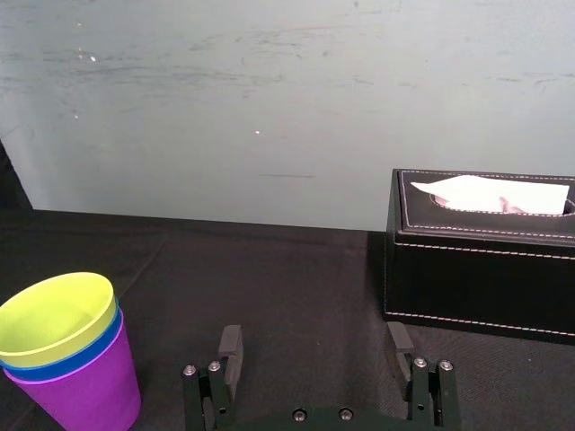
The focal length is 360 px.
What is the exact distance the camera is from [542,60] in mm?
529

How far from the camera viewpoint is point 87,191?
0.852 m

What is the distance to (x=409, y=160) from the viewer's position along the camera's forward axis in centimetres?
64.8

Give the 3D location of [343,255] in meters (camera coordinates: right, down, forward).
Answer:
(0.060, 0.039, 0.404)

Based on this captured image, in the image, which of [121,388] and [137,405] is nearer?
[121,388]

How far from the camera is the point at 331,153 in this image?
0.673m

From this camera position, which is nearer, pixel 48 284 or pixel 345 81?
pixel 48 284

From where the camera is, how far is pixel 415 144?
631mm

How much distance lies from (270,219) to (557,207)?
56.4cm

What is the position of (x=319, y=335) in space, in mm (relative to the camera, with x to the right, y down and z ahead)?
(25, 99, 307)

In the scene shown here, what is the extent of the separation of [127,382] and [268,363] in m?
0.105

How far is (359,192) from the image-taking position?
2.303ft

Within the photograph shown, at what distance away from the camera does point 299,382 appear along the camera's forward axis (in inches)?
10.55

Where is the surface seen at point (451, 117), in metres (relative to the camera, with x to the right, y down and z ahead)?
(0.271, -0.176, 0.595)

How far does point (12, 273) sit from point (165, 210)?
438mm

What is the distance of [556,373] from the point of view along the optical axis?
0.265 metres

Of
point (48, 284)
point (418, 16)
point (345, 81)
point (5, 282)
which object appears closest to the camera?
point (48, 284)

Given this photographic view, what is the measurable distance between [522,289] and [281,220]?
0.547m

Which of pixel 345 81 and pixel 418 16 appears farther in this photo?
pixel 345 81

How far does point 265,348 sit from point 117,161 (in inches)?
26.01

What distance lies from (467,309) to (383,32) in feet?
1.494

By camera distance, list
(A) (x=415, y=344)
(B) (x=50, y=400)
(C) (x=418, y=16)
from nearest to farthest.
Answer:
1. (B) (x=50, y=400)
2. (A) (x=415, y=344)
3. (C) (x=418, y=16)

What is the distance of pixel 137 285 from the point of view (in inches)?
14.66
